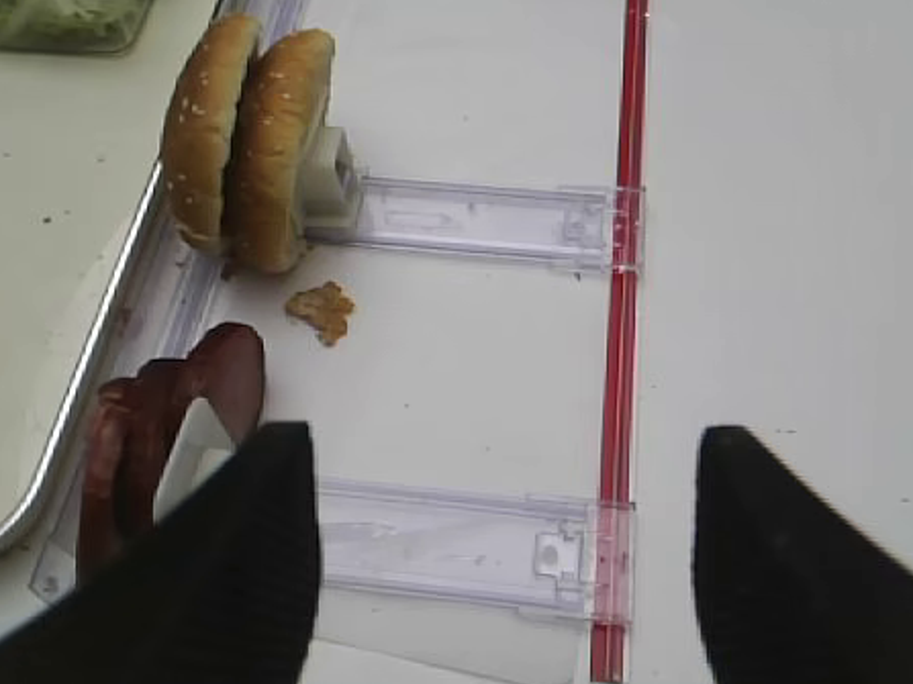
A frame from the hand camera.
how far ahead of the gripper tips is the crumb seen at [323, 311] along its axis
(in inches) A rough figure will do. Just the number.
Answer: 9
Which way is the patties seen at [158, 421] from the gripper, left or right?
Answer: left
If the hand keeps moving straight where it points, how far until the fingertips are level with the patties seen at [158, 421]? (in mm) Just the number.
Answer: 155
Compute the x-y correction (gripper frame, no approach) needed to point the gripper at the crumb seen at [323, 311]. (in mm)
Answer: 68 to the left / 95 down
